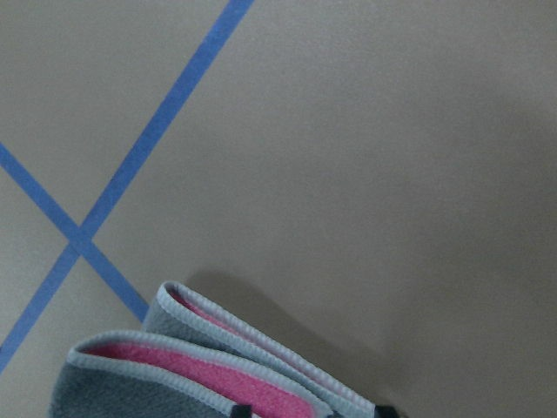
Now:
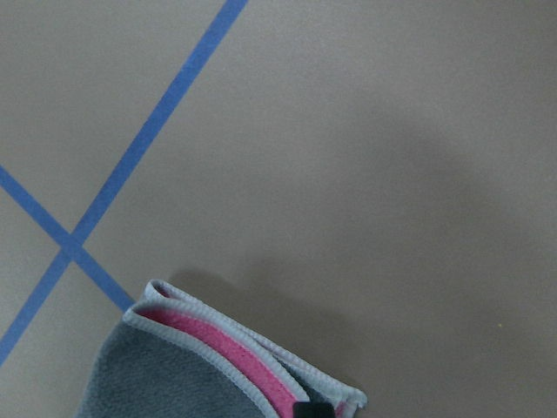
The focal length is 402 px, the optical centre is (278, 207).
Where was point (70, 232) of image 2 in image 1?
[79, 224]
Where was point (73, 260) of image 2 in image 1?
[82, 255]
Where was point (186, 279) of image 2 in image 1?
[205, 280]
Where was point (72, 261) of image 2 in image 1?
[81, 256]
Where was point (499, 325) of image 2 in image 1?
out of view
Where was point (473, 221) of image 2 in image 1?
[553, 223]
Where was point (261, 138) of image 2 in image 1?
[294, 120]
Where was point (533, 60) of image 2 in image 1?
out of view
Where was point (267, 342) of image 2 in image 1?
[297, 358]
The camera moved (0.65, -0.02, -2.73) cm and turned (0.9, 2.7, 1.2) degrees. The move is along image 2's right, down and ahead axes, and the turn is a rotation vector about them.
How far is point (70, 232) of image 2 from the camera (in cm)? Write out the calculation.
Match in image 1: (79, 224)
Lens distortion: small
Corrected for the turn = (79, 224) rotated by (-0.9, -2.7, -1.2) degrees = (55, 235)
Disparity in x = 55 - 70 = -15 px
Pixels from centre = 55 - 278 = -223 px
Depth = (focal length * move right - pixels from centre * move ahead) / disparity = (402 * 0.65 - (-223) * (-2.73)) / (-15) = (261.3 - 608.79) / (-15) = -347.49 / (-15) = 23.2 cm
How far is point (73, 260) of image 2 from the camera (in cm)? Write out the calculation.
Match in image 1: (82, 255)
Lens distortion: small
Corrected for the turn = (82, 255) rotated by (-0.9, -2.7, -1.2) degrees = (59, 267)
Disparity in x = 59 - 73 = -14 px
Pixels from centre = 59 - 278 = -219 px
Depth = (focal length * move right - pixels from centre * move ahead) / disparity = (402 * 0.65 - (-219) * (-2.73)) / (-14) = (261.3 - 597.87) / (-14) = -336.57 / (-14) = 24.0 cm
